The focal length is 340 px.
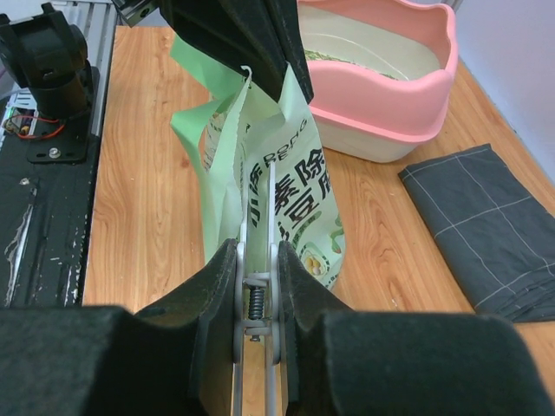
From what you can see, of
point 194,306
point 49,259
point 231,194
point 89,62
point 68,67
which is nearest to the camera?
point 194,306

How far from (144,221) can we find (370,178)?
1.069 feet

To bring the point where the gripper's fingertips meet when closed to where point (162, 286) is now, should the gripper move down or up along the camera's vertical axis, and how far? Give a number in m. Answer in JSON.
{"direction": "down", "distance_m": 0.071}

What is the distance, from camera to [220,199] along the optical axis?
0.16 m

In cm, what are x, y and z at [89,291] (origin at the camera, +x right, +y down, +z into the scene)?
(-20.2, 9.4, 36.4)

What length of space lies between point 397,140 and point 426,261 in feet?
0.54

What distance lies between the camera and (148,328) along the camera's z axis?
4.2cm

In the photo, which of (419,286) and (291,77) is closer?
(291,77)

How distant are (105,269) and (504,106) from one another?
0.75 m

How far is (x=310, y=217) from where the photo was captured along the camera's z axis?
9.55 inches

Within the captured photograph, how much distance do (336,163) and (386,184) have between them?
0.08m

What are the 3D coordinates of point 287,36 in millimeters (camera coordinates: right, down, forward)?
(6, -78, 156)

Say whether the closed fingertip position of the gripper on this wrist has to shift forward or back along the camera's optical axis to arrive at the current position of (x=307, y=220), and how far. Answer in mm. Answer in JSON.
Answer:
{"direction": "forward", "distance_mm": 93}

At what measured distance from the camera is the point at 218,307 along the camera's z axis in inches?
3.08

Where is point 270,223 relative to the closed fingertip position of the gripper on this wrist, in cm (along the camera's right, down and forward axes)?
(0.4, -1.1, 1.1)

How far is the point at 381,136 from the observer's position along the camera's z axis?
445mm

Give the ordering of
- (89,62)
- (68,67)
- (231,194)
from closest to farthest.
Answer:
(231,194) < (68,67) < (89,62)

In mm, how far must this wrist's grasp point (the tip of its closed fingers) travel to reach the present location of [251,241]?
16

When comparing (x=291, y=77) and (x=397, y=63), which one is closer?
(x=291, y=77)

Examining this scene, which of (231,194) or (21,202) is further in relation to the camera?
(21,202)

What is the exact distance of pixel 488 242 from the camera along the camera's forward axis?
1.447 feet

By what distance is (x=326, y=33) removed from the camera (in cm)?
62.4

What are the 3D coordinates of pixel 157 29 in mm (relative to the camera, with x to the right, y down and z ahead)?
(-226, -340, 643)

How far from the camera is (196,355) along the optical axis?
0.180 ft

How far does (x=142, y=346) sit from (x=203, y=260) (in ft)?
1.21

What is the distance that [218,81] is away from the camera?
0.682 ft

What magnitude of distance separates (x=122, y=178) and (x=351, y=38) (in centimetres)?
47.5
